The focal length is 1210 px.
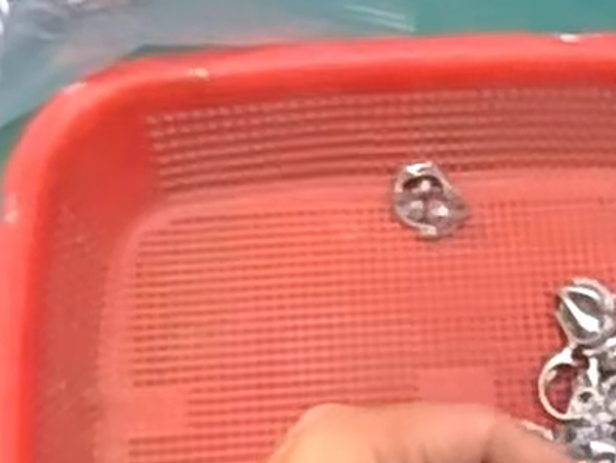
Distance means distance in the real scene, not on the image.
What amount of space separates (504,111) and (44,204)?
0.174 metres

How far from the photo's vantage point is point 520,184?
467 mm

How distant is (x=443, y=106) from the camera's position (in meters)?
0.457

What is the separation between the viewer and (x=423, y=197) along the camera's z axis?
45.2 cm

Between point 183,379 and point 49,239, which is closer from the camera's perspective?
point 49,239

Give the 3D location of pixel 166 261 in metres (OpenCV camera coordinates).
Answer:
(-0.052, 0.011, 0.458)

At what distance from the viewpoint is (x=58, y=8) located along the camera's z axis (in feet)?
1.626

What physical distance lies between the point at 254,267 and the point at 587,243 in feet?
0.412

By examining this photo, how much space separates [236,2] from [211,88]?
3.97 inches

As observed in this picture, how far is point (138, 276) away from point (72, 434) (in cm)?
6.7

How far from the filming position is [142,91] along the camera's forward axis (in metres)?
0.414

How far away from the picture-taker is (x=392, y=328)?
449 millimetres

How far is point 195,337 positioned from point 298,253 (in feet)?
0.160

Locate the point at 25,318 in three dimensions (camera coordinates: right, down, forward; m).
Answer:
(-0.085, 0.027, 0.384)

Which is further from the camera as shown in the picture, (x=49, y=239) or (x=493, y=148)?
(x=493, y=148)

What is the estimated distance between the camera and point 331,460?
10.52 inches

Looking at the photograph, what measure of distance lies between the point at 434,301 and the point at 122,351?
4.47 inches

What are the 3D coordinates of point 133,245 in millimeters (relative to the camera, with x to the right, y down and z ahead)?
(-63, 5, 459)

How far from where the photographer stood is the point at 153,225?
1.513 ft

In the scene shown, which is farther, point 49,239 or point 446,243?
point 446,243

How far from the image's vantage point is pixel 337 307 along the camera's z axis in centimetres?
45.4
